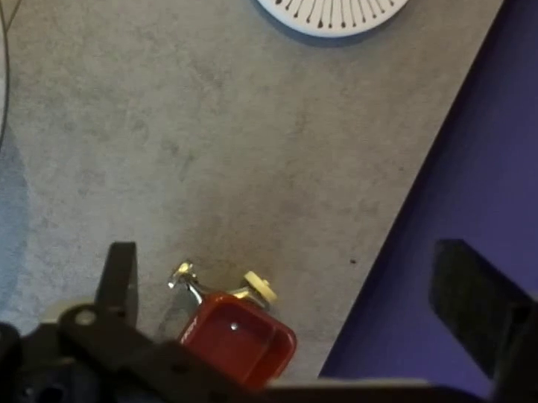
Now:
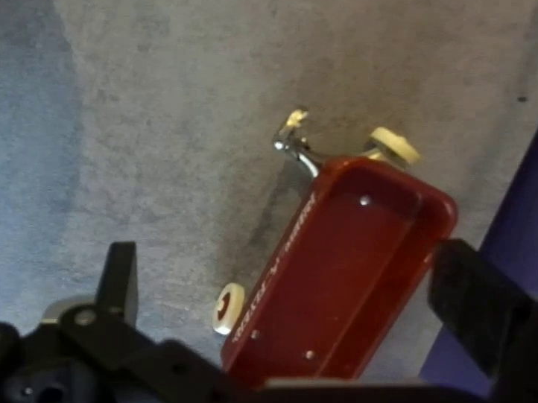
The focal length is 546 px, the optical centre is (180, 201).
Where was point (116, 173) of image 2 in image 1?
[46, 282]
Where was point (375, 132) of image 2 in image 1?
[247, 275]
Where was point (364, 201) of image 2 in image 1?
[233, 326]
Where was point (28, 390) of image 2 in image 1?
on the gripper
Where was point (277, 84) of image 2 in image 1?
[179, 230]
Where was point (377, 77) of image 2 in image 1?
[252, 234]
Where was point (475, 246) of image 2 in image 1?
[316, 368]
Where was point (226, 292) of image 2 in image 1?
hidden
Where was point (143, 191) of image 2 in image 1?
[66, 299]
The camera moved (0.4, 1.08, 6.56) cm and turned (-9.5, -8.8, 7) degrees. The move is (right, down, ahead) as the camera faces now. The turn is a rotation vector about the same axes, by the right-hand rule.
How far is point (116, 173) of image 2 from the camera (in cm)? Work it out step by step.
Match in image 1: (46, 282)
Lens distortion: small
Corrected for the turn = (46, 282) rotated by (9.5, 8.8, -7) degrees = (138, 200)
Disparity in y = 200 - 173 = 27 px
Pixels from centre = 200 - 201 = -1 px
Depth = (focal length * move down - pixels from centre * move ahead) / disparity = (546 * 1.08 - (-1) * 6.56) / 27 = (589.68 - (-6.56)) / 27 = 596.24 / 27 = 22.1 cm
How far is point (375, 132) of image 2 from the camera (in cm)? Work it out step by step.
Match in image 1: (247, 275)
Lens distortion: small
Corrected for the turn = (247, 275) rotated by (9.5, 8.8, -7) degrees = (337, 171)
Disparity in y = 171 - 132 = 39 px
Pixels from centre = 171 - 201 = -30 px
Depth = (focal length * move down - pixels from centre * move ahead) / disparity = (546 * 1.08 - (-30) * 6.56) / 39 = (589.68 - (-196.8)) / 39 = 786.48 / 39 = 20.2 cm
